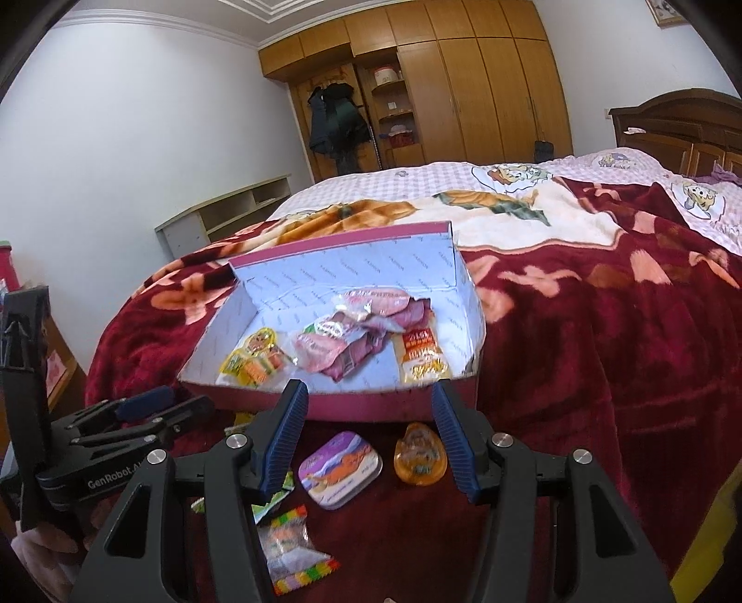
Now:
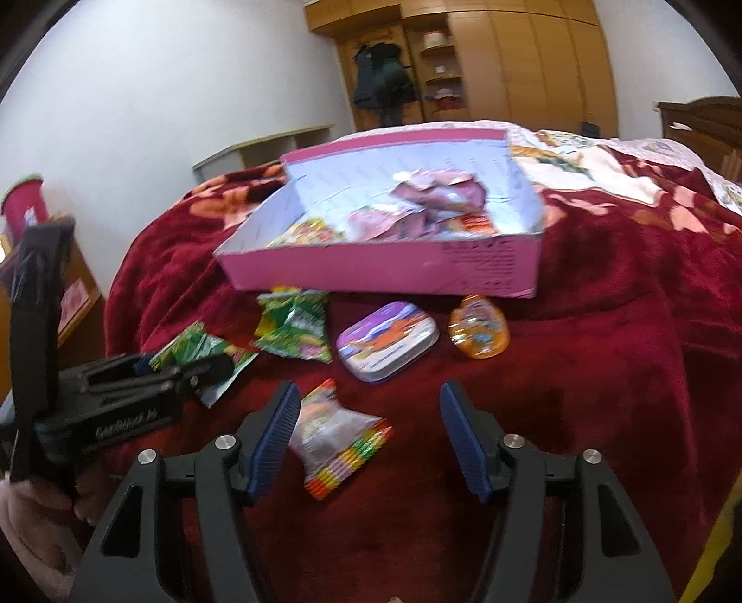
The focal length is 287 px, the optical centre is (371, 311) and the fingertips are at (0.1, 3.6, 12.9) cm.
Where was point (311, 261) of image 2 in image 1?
[264, 400]
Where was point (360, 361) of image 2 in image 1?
[318, 494]
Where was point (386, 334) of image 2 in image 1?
[337, 469]
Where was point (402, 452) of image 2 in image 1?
[356, 569]
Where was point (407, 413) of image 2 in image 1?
[360, 538]
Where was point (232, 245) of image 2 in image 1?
[191, 369]
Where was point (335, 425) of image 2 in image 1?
[293, 557]
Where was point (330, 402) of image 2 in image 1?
[292, 534]
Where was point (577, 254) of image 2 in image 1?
[523, 356]
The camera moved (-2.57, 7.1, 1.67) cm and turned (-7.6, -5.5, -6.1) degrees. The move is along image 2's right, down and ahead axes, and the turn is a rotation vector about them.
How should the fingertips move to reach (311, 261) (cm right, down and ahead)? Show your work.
Same point in image 1: (264, 400)
Lens distortion: too large to triangulate
Depth by eye ~ 20.8 cm
Right of the camera ~ -4.5 cm
Down from the camera ~ -3.7 cm
Offset = (right, down, depth) - fingertips = (-4.5, -3.7, 20.8) - (0.1, 3.6, 12.9) = (-4.6, -7.3, 7.9) cm
Would closing now pinch that exact spot? no
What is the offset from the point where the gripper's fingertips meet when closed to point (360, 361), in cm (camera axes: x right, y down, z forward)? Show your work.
Same point in image 1: (318, 494)
Lens distortion: too large to triangulate
Depth by eye ~ 17.0 cm
Right of the camera = (x - centre x) * depth / focal length = (360 - 371) * 17.0 / 287 = -0.7 cm
Down from the camera = (y - centre y) * depth / focal length = (361 - 311) * 17.0 / 287 = 3.0 cm
Offset = (right, down, depth) - fingertips = (-0.7, 3.0, 17.0) - (0.1, 3.6, 12.9) = (-0.8, -0.6, 4.1) cm
Would closing now pinch that exact spot? no
